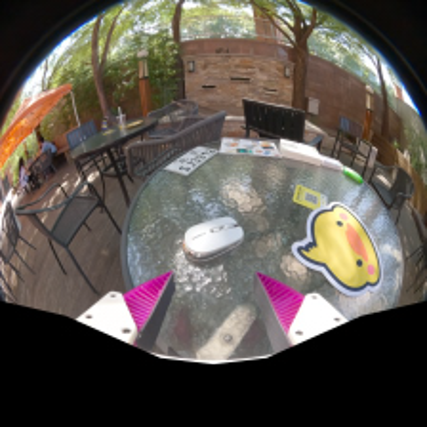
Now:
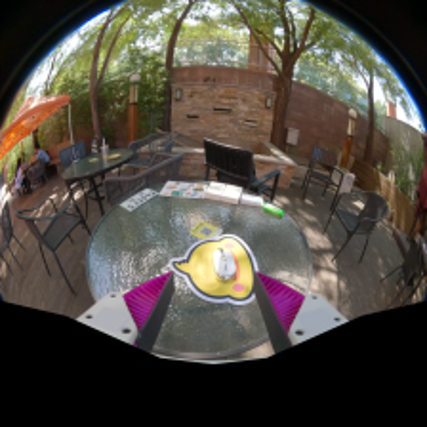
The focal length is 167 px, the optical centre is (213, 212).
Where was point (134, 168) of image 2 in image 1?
[156, 138]
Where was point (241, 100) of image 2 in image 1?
[258, 69]
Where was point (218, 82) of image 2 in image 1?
[232, 53]
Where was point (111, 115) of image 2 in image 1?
[120, 93]
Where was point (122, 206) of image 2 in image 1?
[171, 169]
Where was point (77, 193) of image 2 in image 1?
[90, 176]
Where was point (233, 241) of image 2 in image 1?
[343, 210]
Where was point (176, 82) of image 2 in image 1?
[187, 55]
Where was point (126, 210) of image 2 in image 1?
[179, 174]
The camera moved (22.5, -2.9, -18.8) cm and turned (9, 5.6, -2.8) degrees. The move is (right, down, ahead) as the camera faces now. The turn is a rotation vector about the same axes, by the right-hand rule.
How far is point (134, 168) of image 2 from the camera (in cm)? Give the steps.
Same point in image 1: (156, 138)
Lens distortion: too large to triangulate
Depth by eye ≈ 194.8 cm
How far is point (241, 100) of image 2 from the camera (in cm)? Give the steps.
Same point in image 1: (258, 69)
Lens distortion: too large to triangulate
Depth by eye ≈ 336.8 cm
